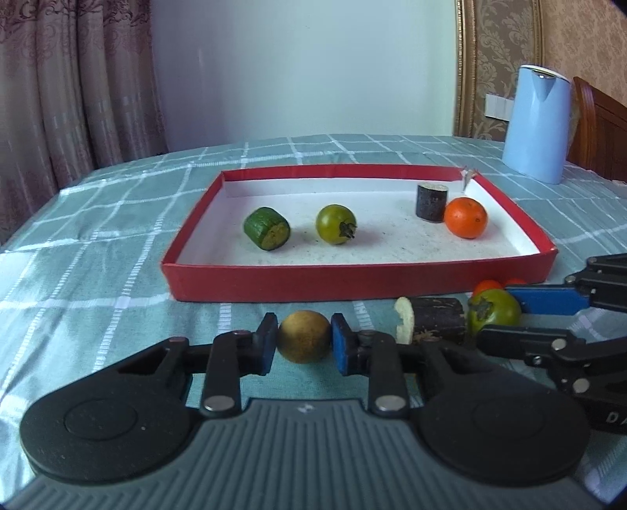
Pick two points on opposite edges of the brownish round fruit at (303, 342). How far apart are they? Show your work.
Actual span ~ 2.7 cm
Edges: (303, 310), (303, 363)
Span in pixels = 363 - 310 = 53 px
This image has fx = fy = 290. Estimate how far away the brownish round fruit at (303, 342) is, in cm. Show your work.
Distance from the camera = focal length * actual span / span in pixels = 290 * 2.7 / 53 = 14.8 cm
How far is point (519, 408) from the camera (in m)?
0.046
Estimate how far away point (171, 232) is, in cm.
28.4
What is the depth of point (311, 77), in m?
0.995
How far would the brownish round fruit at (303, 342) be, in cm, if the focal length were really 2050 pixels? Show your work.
Distance from the camera = focal length * actual span / span in pixels = 2050 * 2.7 / 53 = 104.4 cm
